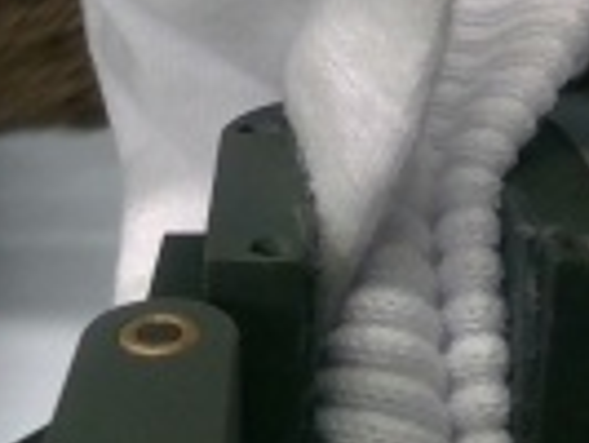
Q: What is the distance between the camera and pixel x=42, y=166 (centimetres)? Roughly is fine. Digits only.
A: 18
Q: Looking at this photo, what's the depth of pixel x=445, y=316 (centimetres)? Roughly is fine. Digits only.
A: 9
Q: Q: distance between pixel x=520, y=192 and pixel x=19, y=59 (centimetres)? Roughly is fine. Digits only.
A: 11
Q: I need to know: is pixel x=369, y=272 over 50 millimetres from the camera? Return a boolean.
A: true
